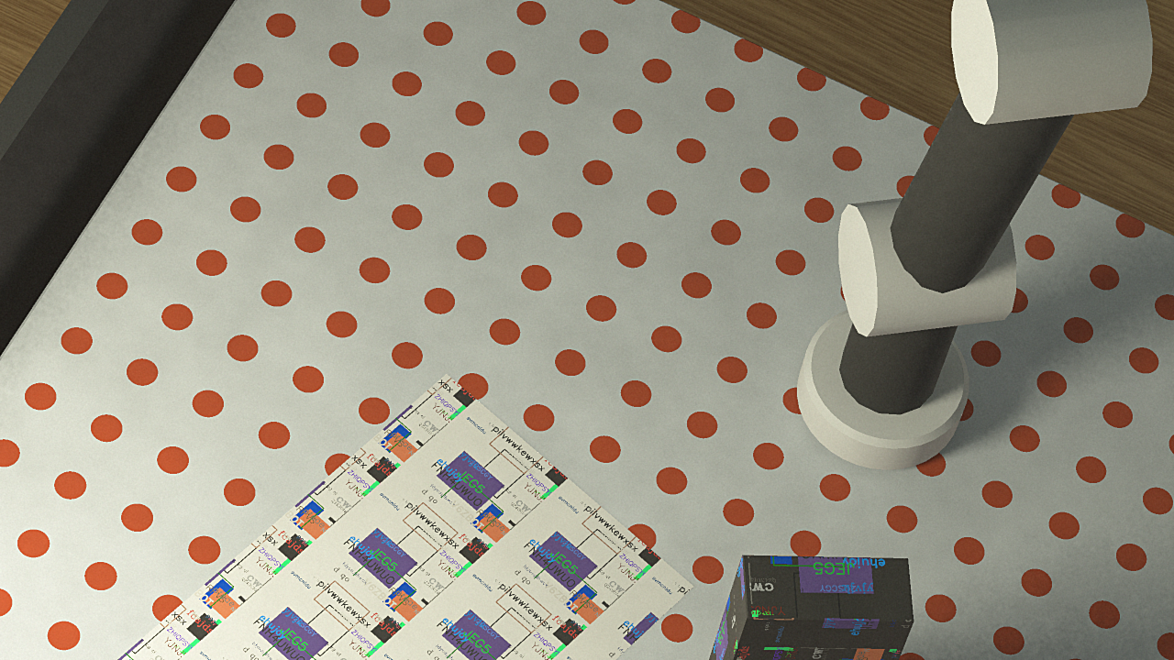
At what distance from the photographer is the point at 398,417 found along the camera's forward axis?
9.205 feet

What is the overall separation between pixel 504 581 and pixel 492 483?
69 mm

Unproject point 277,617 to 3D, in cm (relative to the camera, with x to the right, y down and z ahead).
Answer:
(-18.7, 17.4, 272.3)

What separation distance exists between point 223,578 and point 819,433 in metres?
0.388

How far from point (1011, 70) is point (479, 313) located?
55.9 centimetres

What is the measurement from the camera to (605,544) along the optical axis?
2777 mm

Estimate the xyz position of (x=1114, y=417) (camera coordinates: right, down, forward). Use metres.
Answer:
(0.337, 0.056, 2.871)

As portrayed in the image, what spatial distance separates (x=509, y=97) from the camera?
9.652 ft

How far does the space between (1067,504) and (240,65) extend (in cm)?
60.6

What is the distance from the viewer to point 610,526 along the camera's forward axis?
2784 mm

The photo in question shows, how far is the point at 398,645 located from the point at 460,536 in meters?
0.086

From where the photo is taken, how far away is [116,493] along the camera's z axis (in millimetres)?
2754

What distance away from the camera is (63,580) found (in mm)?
2718

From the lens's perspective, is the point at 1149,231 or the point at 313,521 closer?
the point at 313,521

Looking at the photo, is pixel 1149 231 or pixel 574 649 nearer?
pixel 574 649

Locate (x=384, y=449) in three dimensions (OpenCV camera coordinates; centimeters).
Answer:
(-12.6, 7.4, 279.3)

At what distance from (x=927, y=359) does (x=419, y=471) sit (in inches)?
12.66

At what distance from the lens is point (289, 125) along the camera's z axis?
2.910 m

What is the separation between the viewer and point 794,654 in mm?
2601

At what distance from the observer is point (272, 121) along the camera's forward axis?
2.910m
